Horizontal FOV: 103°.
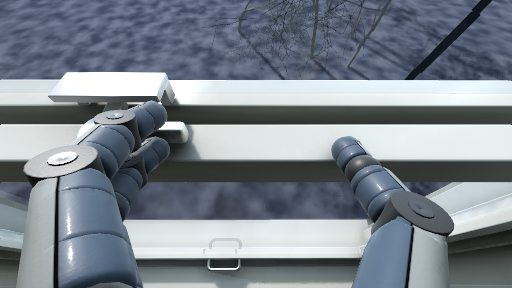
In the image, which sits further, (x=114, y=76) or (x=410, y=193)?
(x=114, y=76)

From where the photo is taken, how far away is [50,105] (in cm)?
16.1

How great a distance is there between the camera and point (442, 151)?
14.1cm

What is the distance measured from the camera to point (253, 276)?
2.218 ft

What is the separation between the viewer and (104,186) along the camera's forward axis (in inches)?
2.37

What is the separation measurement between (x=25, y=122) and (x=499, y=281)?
2.260 feet

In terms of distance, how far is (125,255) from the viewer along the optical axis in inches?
1.79

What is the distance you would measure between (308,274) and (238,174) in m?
0.69

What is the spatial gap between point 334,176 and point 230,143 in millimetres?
82

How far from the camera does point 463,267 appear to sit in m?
0.42

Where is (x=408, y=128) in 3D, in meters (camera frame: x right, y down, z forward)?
(0.112, -0.011, 0.152)

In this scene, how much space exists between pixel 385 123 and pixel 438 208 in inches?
4.68

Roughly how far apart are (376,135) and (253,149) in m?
0.09

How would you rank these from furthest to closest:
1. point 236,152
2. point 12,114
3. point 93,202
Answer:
point 12,114, point 236,152, point 93,202

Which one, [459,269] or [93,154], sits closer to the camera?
[93,154]

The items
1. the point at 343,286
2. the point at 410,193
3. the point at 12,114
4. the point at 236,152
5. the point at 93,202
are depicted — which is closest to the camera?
the point at 93,202

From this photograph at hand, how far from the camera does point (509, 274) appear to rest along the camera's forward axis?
1.120ft

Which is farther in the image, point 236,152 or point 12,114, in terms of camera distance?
point 12,114

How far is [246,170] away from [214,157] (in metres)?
0.03

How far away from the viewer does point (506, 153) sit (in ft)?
0.46

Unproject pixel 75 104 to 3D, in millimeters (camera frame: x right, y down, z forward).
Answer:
(-141, -31, 162)

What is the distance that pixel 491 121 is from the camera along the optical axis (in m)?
0.18

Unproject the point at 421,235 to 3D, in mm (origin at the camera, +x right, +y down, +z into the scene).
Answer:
(51, 28, 64)
